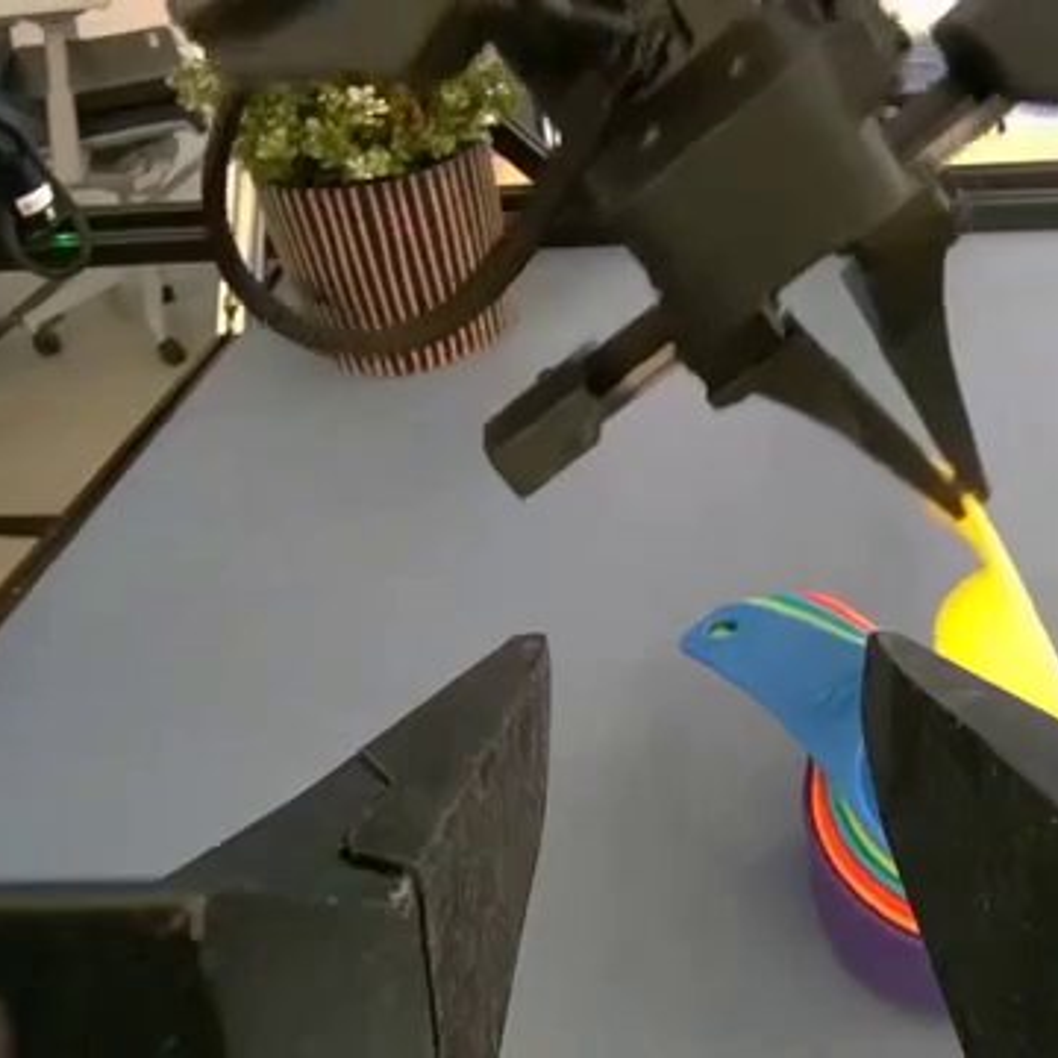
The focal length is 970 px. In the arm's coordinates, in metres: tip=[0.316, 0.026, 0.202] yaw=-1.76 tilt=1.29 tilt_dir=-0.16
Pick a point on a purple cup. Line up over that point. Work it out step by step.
Purple cup: pixel (862, 900)
Going straight down, the gripper lands: below the image
Offset right in the image ≈ 0.031 m
Offset up in the image ≈ 0.061 m
Image right, in the arm's axes = (cos(yaw), sin(yaw)) = (cos(-1.76), sin(-1.76)) = (-0.188, -0.982)
Image up, in the arm's axes = (-sin(yaw), cos(yaw)) = (0.982, -0.188)
Move = offset right × image right + offset up × image up = 0.031 × (-0.188, -0.982) + 0.061 × (0.982, -0.188) = (0.054, -0.042) m
Goal = tip + move = (0.316, 0.026) + (0.054, -0.042) = (0.370, -0.016) m
Distance to move = √(0.054² + (-0.042)²) = 0.068 m
Lined up before the move (within 0.02 m)? 0.068 ≥ 0.02, so no
